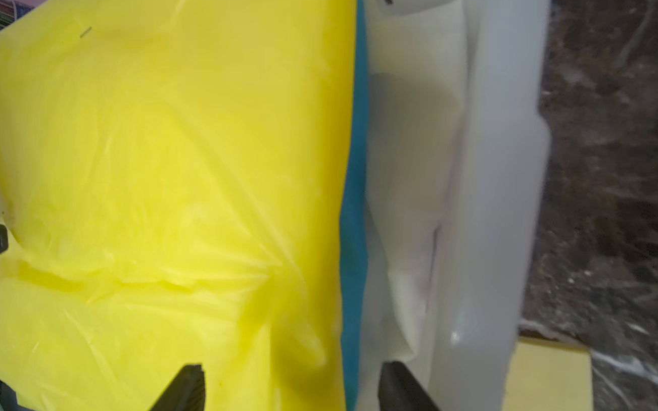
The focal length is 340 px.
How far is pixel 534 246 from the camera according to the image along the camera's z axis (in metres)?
0.181

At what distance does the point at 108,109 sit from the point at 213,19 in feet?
0.208

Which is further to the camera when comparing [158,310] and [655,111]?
[655,111]

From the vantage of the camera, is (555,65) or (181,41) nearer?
(181,41)

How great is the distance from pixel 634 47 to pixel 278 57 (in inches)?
6.29

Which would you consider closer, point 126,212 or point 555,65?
point 126,212

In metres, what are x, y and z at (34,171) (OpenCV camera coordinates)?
(-0.163, -0.017, 0.168)

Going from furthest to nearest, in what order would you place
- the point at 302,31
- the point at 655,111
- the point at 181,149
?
the point at 655,111 > the point at 181,149 > the point at 302,31

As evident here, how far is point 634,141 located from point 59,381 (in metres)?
0.298

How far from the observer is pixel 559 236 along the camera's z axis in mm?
177

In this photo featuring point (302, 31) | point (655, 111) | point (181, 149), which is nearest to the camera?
point (302, 31)

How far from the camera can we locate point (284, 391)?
10.9cm

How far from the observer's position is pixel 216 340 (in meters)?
0.119

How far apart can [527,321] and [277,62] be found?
17.0cm

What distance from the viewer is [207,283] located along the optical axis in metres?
0.118

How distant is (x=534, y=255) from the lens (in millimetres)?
181

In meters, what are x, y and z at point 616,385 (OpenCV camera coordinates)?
(0.125, 0.073, 0.170)

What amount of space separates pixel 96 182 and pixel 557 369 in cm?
22.8

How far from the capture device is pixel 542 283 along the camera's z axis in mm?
181

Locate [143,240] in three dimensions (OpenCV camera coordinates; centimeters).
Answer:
(-7.4, 1.3, 12.8)

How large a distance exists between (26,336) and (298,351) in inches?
7.44

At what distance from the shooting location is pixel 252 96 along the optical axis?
98mm

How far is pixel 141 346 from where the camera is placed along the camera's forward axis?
0.446 feet
